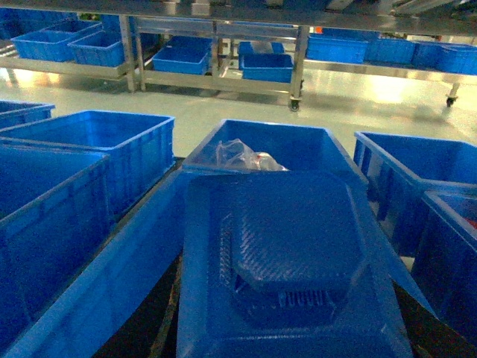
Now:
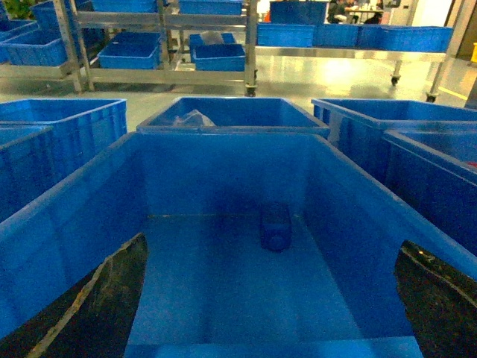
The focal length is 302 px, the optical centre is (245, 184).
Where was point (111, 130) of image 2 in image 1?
[158, 148]
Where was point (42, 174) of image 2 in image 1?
[97, 199]
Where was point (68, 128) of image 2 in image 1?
[121, 153]
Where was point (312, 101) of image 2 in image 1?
[355, 134]
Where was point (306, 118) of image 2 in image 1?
[346, 163]
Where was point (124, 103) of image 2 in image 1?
[173, 121]
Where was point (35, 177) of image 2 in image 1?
[90, 202]
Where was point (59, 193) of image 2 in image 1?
[114, 252]
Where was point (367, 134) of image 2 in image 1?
[406, 189]
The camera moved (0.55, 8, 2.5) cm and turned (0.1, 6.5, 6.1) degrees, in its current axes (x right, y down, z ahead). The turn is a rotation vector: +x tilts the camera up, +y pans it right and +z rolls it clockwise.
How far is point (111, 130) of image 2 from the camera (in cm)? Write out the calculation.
Match in image 1: (158, 148)
Lens distortion: small
With the camera's turn undone = (158, 148) rotated by (-0.1, -6.5, -6.1) degrees = (116, 159)
Shift in y = 159 − 130 = 29 px
Pixels from centre = 159 − 184 = -25 px
Depth = (focal length × move down − pixels from centre × move ahead) ÷ shift = (302 × 8 − (-25) × 2.5) ÷ 29 = (2416 − (-62.5)) ÷ 29 = 2478.5 ÷ 29 = 85.5 cm
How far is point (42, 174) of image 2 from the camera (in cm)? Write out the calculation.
Match in image 1: (97, 199)
Lens distortion: small
With the camera's turn undone = (97, 199) rotated by (-0.1, -6.5, -6.1) degrees = (55, 219)
Shift in y = 219 − 174 = 45 px
Pixels from centre = 219 − 184 = 35 px
Depth = (focal length × move down − pixels from centre × move ahead) ÷ shift = (302 × 8 − 35 × 2.5) ÷ 45 = (2416 − 87.5) ÷ 45 = 2328.5 ÷ 45 = 51.7 cm
